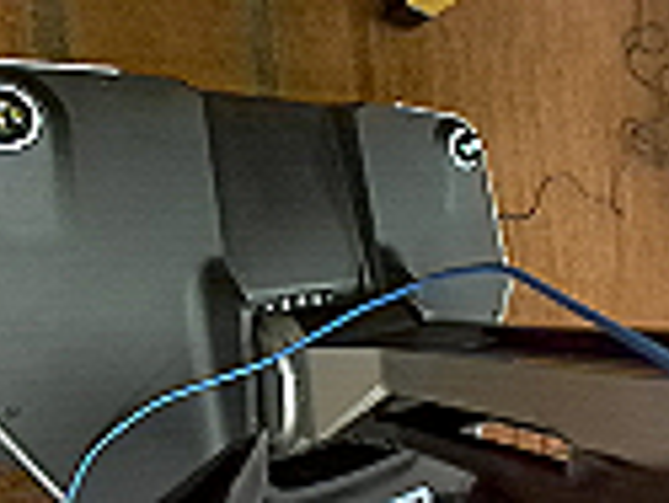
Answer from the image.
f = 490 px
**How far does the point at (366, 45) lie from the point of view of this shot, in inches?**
Somewhere near 38.1in.

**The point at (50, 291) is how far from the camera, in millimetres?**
It's about 398mm away.

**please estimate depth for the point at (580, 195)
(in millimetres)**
The camera is 1366mm from the point at (580, 195).

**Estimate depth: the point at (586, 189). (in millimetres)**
Looks like 1381mm.

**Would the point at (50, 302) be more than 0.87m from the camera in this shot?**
no

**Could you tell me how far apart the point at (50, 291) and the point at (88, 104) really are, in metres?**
0.170m

